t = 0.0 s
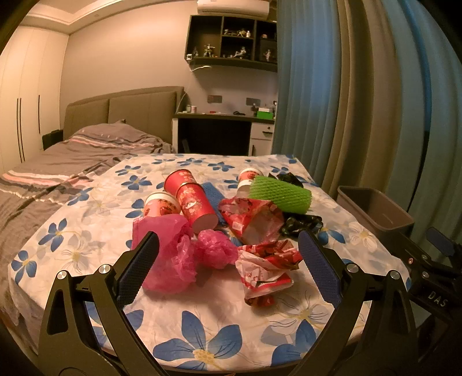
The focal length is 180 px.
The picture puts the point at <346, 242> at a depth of 12 in.
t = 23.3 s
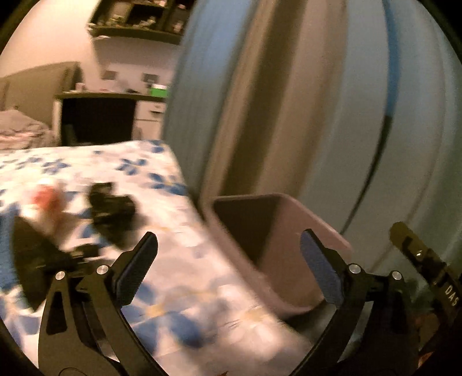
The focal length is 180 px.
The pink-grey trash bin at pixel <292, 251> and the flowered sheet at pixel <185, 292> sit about 12 in from each other.
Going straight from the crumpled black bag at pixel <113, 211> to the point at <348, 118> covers 17 in.
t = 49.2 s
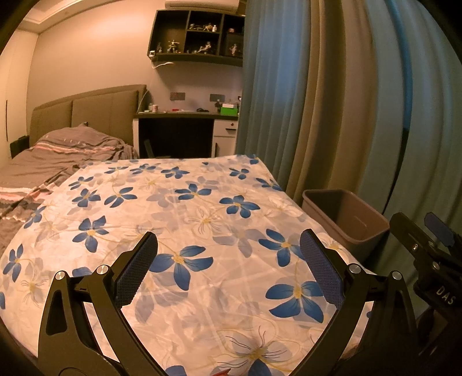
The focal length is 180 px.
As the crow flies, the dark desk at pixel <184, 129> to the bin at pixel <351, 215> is 60 in.
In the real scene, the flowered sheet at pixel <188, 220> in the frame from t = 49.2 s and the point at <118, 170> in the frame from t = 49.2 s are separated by 16 in, point to point.
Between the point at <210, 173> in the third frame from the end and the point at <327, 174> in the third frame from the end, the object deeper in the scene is the point at <327, 174> in the third frame from the end.
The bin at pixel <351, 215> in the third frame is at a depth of 19 in.
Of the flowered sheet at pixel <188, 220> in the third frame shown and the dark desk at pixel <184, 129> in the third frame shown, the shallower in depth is the flowered sheet.
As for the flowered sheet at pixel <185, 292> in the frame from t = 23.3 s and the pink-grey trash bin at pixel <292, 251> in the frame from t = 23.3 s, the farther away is the pink-grey trash bin.
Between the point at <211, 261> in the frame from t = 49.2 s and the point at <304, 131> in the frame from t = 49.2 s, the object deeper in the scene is the point at <304, 131> in the frame from t = 49.2 s.
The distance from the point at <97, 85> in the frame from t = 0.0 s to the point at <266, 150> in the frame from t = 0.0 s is 93 in.
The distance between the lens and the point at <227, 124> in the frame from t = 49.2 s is 59 in.
